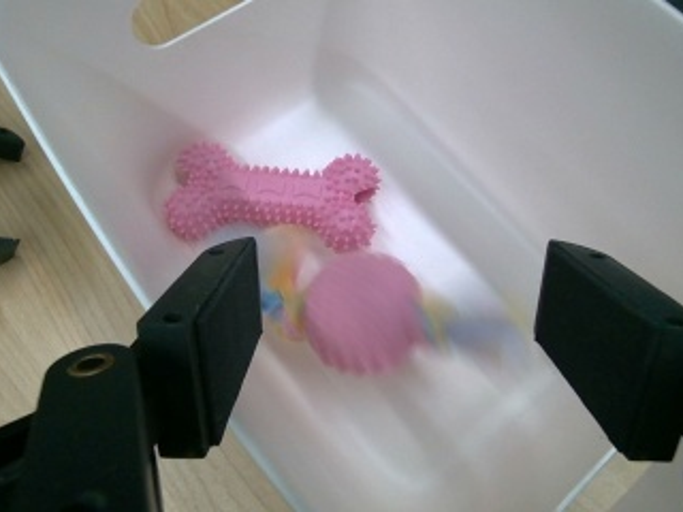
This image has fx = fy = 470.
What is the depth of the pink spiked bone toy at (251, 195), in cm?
26.2
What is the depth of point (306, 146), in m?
0.299
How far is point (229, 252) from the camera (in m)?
0.091
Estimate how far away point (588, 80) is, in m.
0.191
